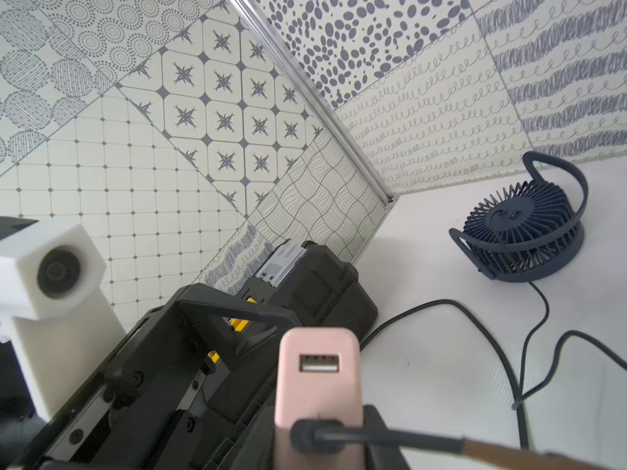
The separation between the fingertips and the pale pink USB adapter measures 3 cm.
